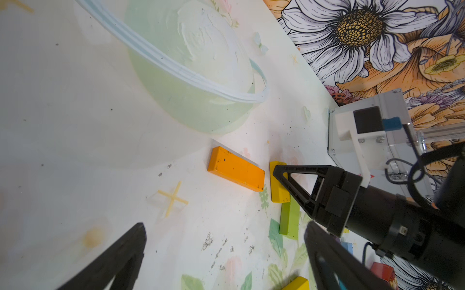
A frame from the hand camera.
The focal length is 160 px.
I can touch the translucent green bowl located at x=176, y=67 with my fingertips by moving 6.0 cm to the left, 7.3 cm up and 14.4 cm forward.
In this image, the green block located at x=289, y=218 sits on the gripper's right.
The fingertips would come level with the green block located at x=289, y=218 after a forward move of 11.0 cm.
